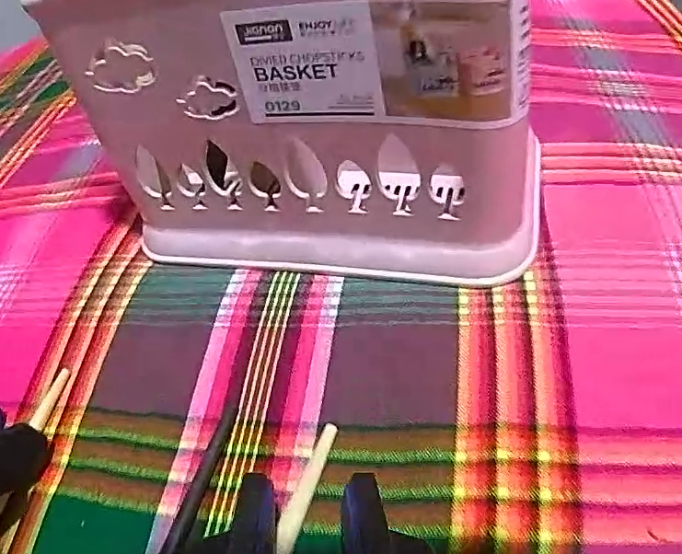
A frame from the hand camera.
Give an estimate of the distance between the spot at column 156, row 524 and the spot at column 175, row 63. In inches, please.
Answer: Estimated: 4.9in.
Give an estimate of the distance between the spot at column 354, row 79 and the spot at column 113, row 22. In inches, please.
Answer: Estimated: 2.7in.
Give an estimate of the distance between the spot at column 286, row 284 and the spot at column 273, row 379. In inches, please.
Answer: Estimated: 1.5in.
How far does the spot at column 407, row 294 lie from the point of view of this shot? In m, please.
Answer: The depth is 0.174m.
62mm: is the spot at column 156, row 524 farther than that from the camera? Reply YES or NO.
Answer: YES
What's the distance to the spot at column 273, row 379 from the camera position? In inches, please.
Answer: I'd say 6.3in.
